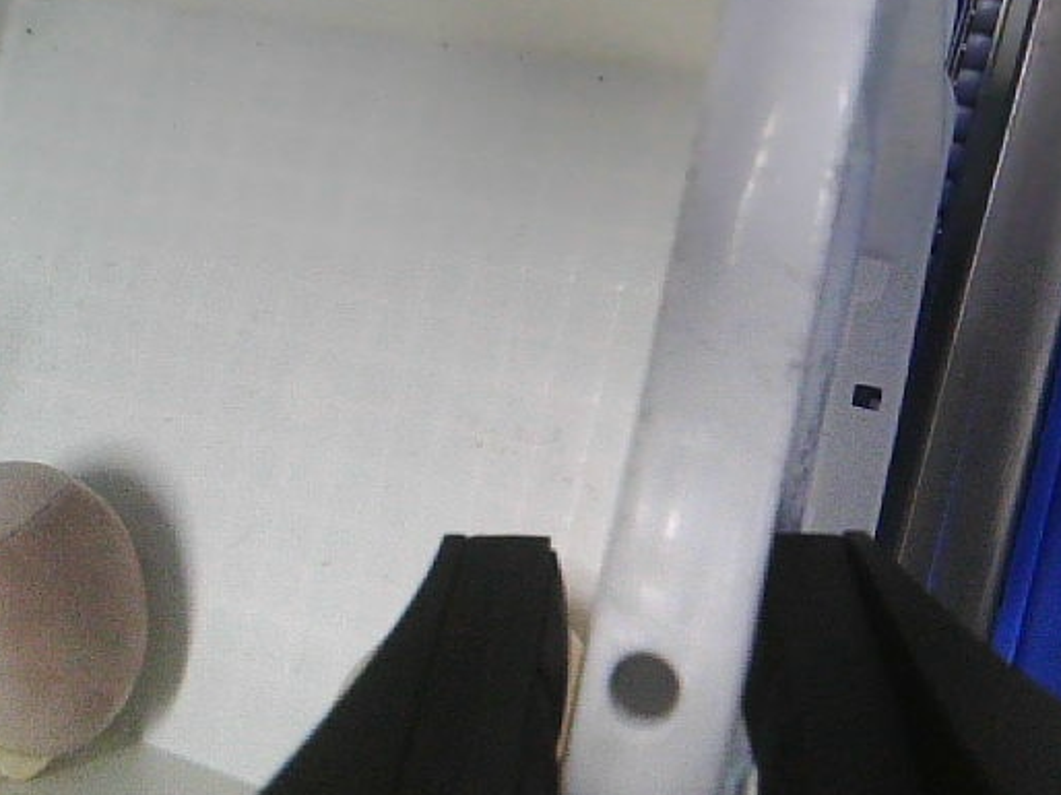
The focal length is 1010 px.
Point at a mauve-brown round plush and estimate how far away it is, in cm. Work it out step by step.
Pixel: (67, 581)
Edges: (69, 478), (69, 750)
Span in pixels = 750 − 478 = 272 px
Real span ≈ 8.1 cm
Depth = focal length × real span ÷ span in pixels = 1010 × 8.1 ÷ 272 = 30.1 cm
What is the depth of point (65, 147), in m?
0.385
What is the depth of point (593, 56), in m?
0.325
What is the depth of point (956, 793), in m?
0.073
